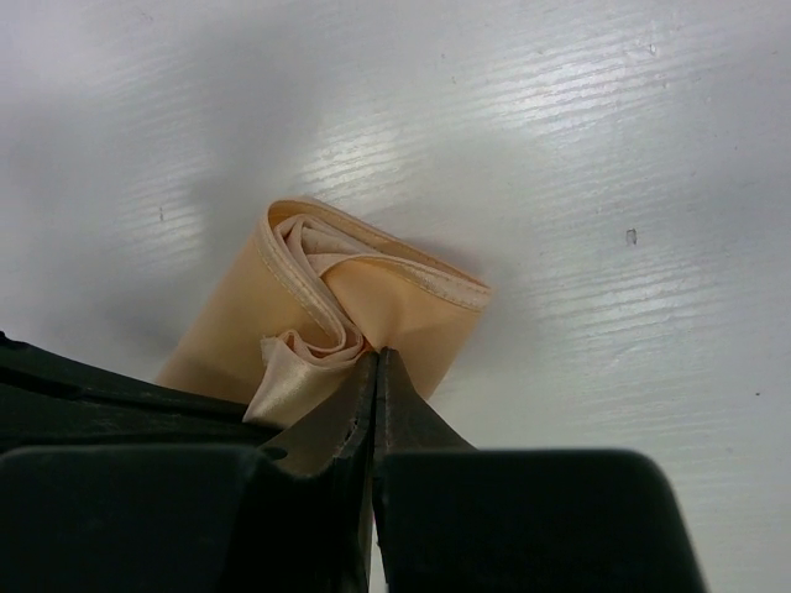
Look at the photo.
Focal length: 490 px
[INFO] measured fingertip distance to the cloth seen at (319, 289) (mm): 29
